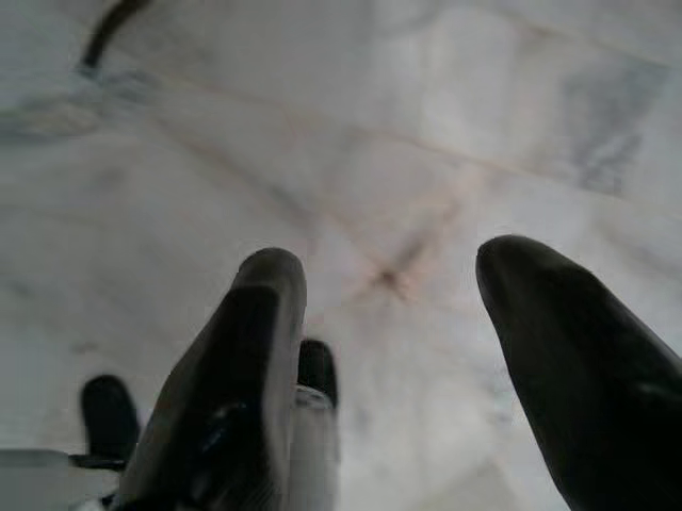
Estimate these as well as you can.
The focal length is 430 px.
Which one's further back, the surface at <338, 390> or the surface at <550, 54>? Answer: The surface at <550, 54>
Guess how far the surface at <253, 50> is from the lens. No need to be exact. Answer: About 768 millimetres
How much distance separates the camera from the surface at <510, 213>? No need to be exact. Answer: About 640 millimetres
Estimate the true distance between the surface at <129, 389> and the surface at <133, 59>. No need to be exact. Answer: About 560 millimetres
